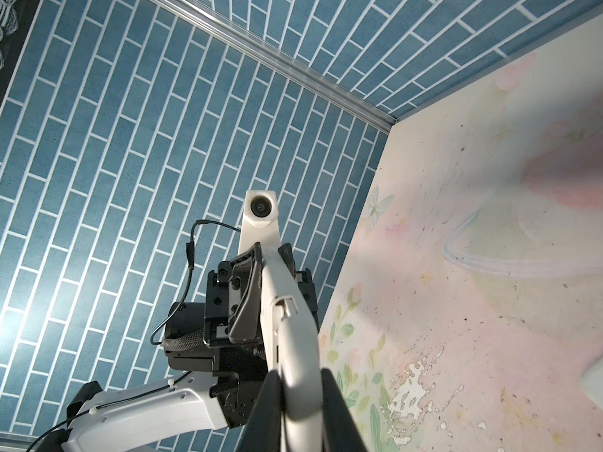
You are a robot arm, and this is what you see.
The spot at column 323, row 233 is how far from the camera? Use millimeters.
The depth is 735 millimeters.
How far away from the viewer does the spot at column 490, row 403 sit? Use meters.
I'd estimate 0.265 meters.
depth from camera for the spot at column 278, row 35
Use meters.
0.603 meters or so.
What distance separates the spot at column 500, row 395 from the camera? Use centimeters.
26.0 centimeters.
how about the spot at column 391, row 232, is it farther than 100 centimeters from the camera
no
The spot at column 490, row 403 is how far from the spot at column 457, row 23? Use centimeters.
Roughly 50.7 centimeters in a straight line.
